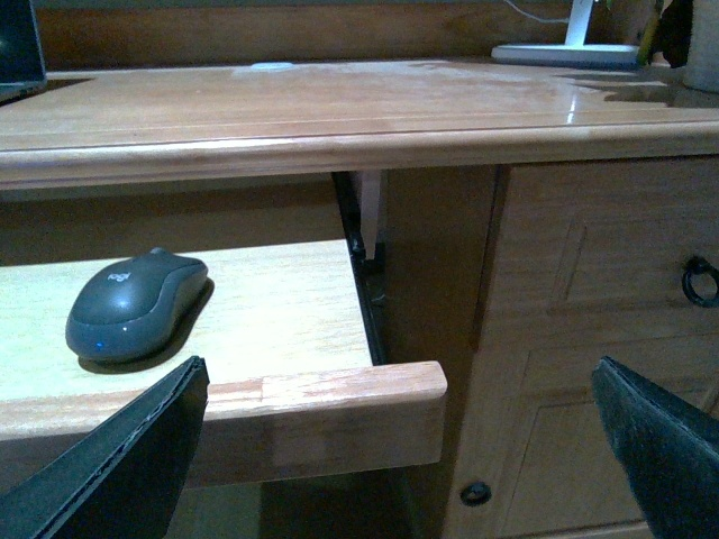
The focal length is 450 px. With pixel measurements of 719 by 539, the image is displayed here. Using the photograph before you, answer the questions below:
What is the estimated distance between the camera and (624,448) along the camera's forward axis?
9.1 centimetres

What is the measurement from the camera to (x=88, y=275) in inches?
11.65

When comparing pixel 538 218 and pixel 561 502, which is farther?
pixel 561 502

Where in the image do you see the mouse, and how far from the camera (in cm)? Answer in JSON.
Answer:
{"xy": [138, 307], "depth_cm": 22.1}

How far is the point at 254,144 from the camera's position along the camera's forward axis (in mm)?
306

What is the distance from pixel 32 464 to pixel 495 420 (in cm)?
45.2

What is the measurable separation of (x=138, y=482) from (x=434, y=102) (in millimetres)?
403

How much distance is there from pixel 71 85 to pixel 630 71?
706mm

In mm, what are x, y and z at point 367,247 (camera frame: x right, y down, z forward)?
(6, -21, 348)

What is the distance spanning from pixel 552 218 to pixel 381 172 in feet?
0.49

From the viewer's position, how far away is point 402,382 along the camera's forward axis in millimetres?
189

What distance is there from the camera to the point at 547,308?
0.43 m

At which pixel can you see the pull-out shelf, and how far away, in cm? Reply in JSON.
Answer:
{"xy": [305, 316], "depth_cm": 25.5}

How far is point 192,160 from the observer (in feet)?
1.00

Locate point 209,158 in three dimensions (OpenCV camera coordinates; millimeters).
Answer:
(-103, -79, 305)

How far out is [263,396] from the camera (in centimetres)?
18.1

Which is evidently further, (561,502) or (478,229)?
(561,502)

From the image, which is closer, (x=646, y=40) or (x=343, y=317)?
(x=343, y=317)

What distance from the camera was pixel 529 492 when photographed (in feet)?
1.96
